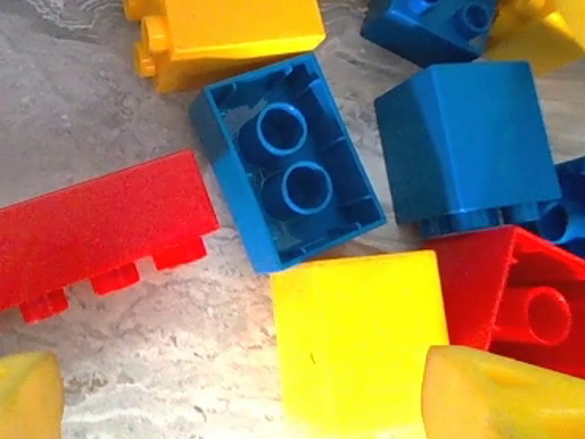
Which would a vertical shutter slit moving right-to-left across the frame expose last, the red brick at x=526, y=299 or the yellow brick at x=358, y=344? the yellow brick
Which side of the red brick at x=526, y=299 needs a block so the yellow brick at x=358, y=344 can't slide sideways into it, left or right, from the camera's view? left
